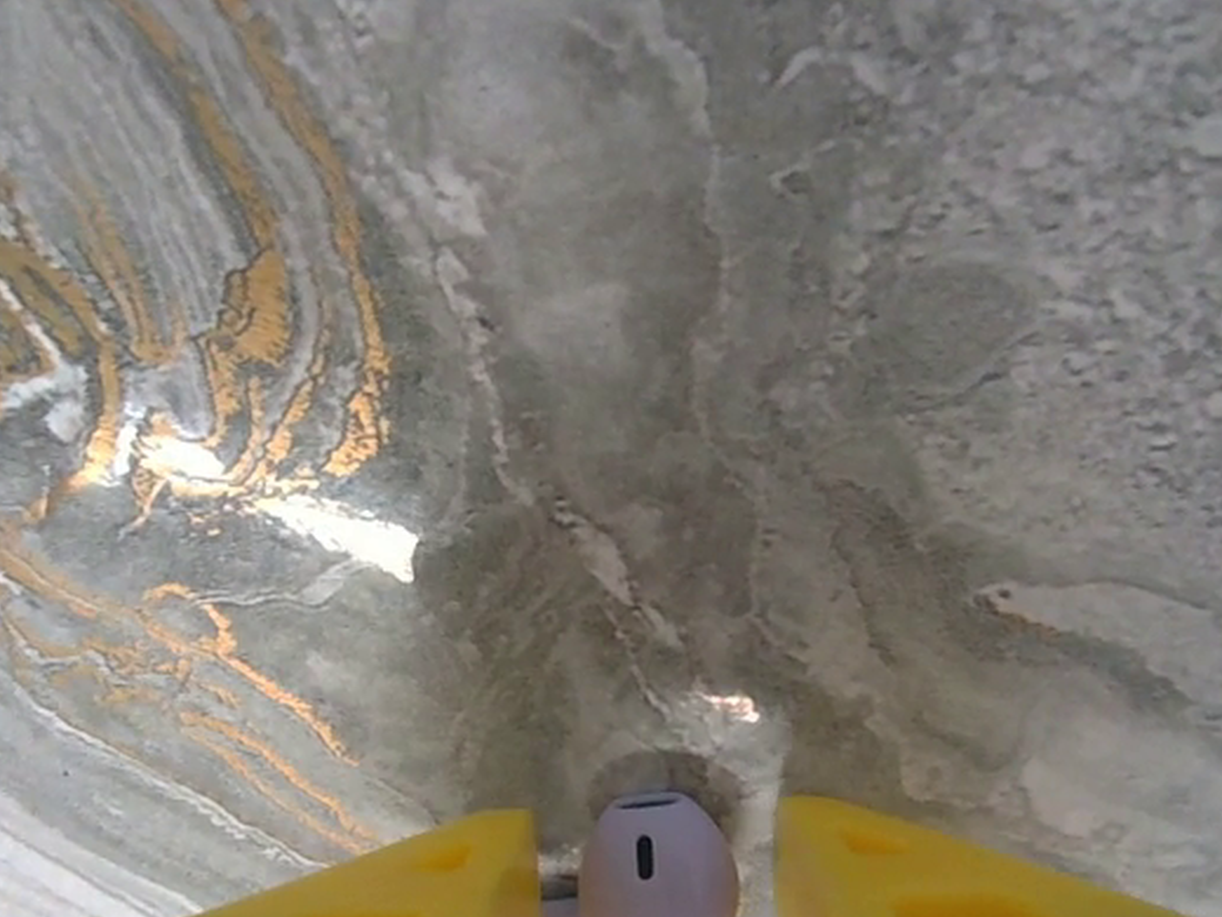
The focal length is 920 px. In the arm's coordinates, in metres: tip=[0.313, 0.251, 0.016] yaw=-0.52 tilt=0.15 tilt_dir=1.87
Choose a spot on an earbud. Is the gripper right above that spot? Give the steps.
Earbud: pixel (659, 885)
Going straight down, the gripper lands at: (655, 844)
Gap right in the picture ~ 0.000 m
Gap up in the picture ~ 0.001 m
Picture right, in the arm's axes = (cos(yaw), sin(yaw)) = (cos(-0.52), sin(-0.52)) = (0.868, -0.497)
Picture up, in the arm's axes = (-sin(yaw), cos(yaw)) = (0.497, 0.868)
Move = gap right * picture right + gap up * picture up = 0.000 * (0.868, -0.497) + 0.001 * (0.497, 0.868) = (0.000, 0.001) m
Target = tip + move = (0.313, 0.251) + (0.000, 0.001) = (0.313, 0.252) m
Length of the move = sqrt(0.000**2 + 0.001**2) = 0.001 m
Lined up (within 0.02 m)? 0.001 < 0.02, so yes
